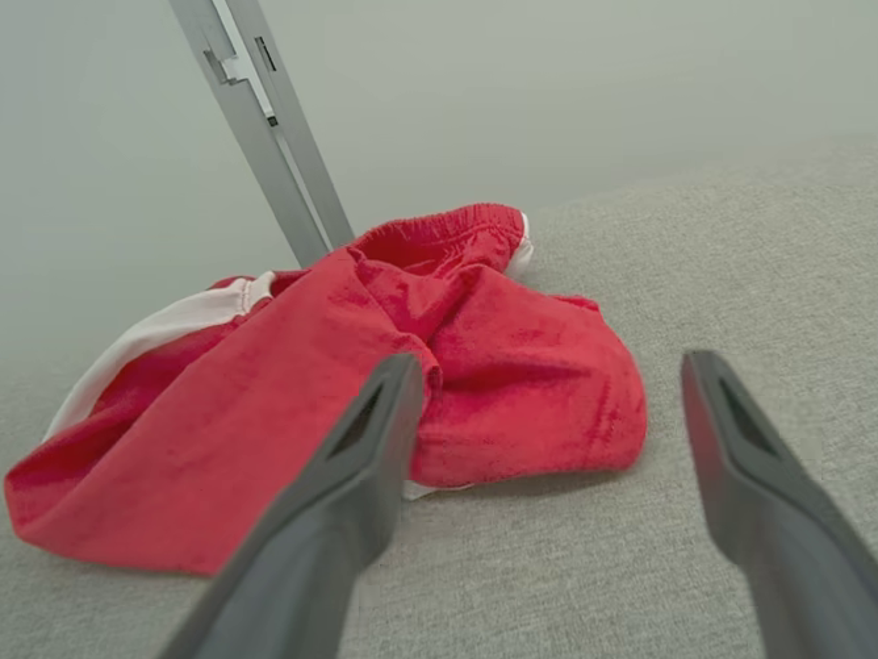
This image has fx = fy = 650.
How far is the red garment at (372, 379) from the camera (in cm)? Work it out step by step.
Real span ≈ 25.3 cm
Opposite edges: (9, 472), (602, 321)
Span in pixels = √((602 - 9)² + (472 - 321)²) = 612 px
Distance = focal length · real span / span in pixels = 650 · 25.3 / 612 = 26.9 cm
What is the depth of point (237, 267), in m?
0.773
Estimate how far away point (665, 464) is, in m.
0.236
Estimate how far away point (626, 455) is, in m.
0.228
